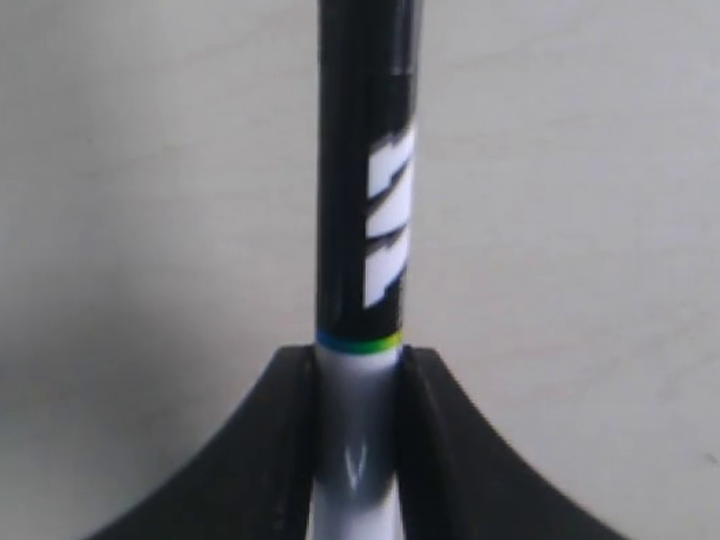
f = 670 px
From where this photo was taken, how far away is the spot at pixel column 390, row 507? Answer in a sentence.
The estimated depth of the spot at pixel column 390, row 507 from the camera is 4.4in.
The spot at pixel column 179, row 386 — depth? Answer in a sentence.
The distance from the camera to the spot at pixel column 179, row 386 is 5.8in.
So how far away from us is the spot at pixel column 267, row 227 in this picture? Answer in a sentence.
The distance between the lens and the spot at pixel column 267, row 227 is 5.6in.
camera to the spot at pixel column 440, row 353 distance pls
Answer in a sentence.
The spot at pixel column 440, row 353 sits 5.9in from the camera.
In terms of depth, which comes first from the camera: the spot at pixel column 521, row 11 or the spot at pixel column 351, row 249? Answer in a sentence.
Out of the spot at pixel column 521, row 11 and the spot at pixel column 351, row 249, closest to the camera is the spot at pixel column 351, row 249.
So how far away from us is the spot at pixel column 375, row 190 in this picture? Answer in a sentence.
The spot at pixel column 375, row 190 appears at a camera distance of 3.4in.
